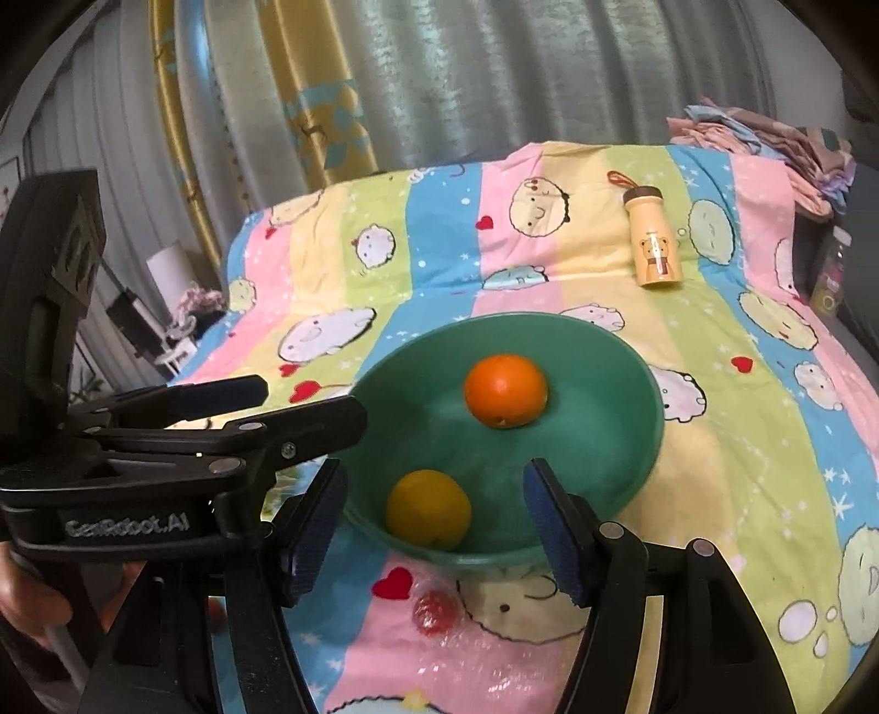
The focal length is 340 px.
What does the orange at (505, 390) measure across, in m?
Approx. 0.063 metres
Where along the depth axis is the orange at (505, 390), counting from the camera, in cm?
Approx. 23.9 centimetres
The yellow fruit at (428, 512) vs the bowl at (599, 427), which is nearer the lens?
The yellow fruit
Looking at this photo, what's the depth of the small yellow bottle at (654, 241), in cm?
Approx. 35.3 centimetres
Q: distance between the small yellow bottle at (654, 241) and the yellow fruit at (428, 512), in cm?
Approx. 42.1 centimetres
